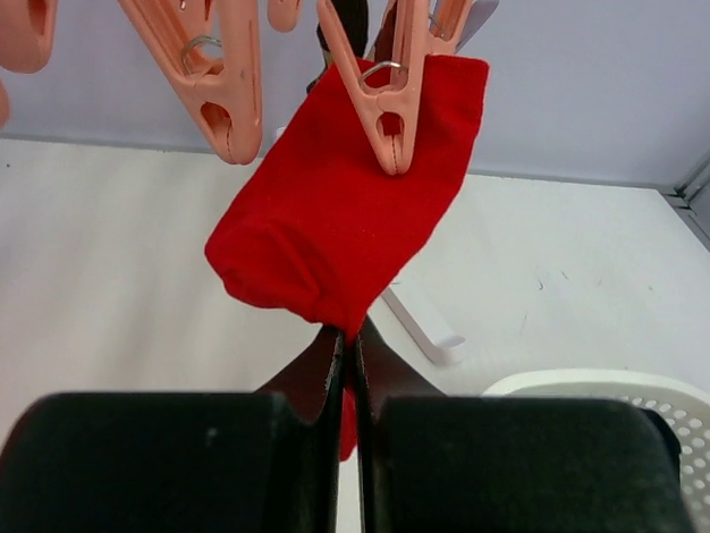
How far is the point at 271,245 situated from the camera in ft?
0.422

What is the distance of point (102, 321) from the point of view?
381mm

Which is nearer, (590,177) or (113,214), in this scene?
(113,214)

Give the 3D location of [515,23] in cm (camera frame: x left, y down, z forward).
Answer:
(-18.5, -28.1, 50.9)

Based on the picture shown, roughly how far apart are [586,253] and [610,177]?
224 millimetres

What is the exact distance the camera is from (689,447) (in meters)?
0.345

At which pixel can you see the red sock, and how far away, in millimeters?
(344, 210), 122 millimeters

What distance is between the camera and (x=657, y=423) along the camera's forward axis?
1.063 ft

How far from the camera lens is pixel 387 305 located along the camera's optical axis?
44.7 centimetres

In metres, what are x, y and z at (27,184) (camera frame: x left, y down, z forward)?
(0.348, -0.087, 0.470)

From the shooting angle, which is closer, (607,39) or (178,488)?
(178,488)

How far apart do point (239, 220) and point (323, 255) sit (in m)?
0.032

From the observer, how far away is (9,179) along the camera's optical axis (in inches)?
18.48

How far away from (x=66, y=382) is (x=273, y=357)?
16.0 centimetres

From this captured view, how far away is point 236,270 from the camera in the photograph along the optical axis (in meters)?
0.137

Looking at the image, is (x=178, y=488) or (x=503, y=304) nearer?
(x=178, y=488)

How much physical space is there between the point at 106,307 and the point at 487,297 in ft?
1.223

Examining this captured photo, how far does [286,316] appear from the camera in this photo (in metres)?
0.418
